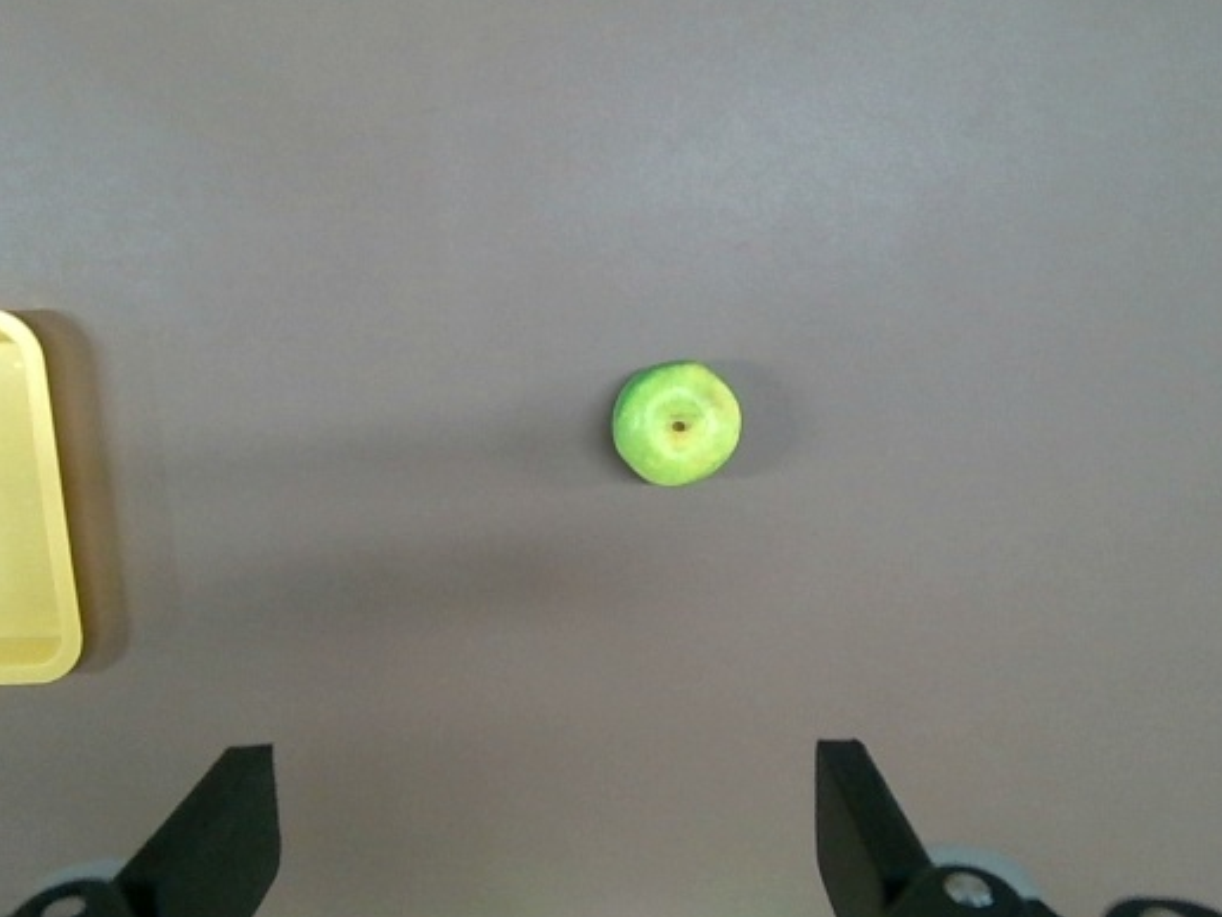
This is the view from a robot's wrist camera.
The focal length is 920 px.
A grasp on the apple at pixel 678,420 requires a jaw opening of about 3.0 inches.
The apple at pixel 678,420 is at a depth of 22.1 inches.
